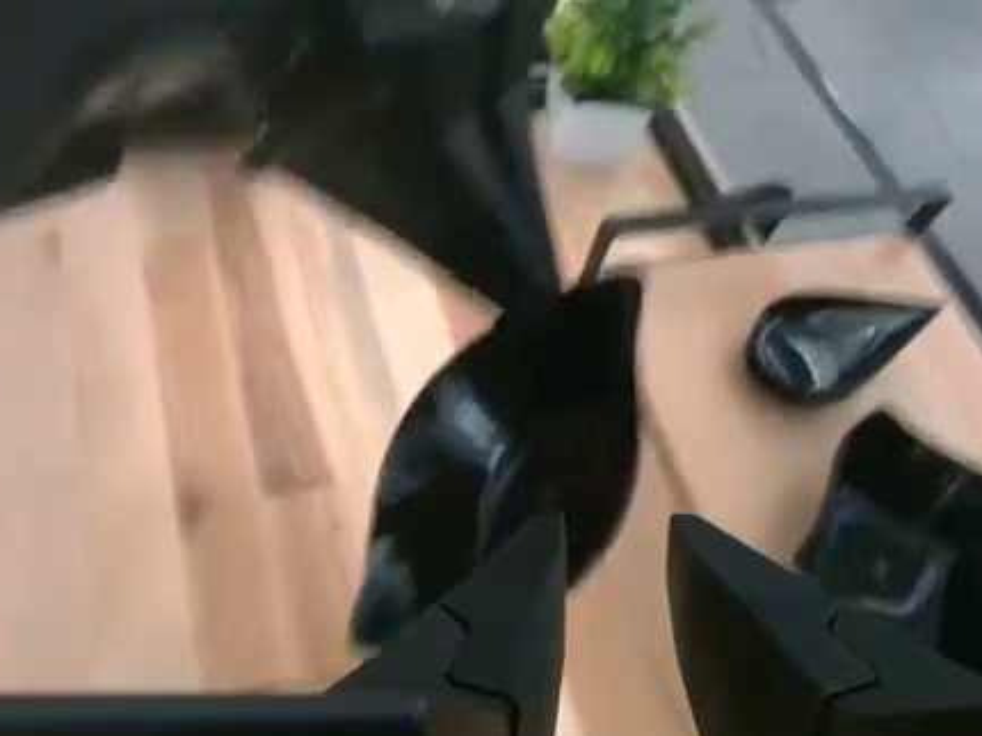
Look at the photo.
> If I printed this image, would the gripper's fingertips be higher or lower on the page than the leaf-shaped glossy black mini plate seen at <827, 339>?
lower
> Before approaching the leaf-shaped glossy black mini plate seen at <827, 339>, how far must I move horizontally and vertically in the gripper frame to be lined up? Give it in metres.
0.111 m to the right, then 0.027 m down
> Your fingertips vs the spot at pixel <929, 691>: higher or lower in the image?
higher
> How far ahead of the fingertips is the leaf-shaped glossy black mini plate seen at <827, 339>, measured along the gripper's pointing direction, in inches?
8.7 in
